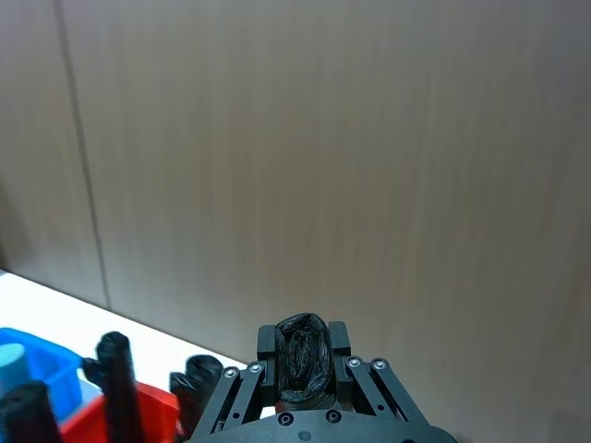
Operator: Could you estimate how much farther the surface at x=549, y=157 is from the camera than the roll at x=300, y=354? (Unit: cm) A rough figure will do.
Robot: 19
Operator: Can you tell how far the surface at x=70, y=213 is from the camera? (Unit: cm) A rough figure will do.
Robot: 69
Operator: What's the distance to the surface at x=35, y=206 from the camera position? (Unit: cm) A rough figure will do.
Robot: 73
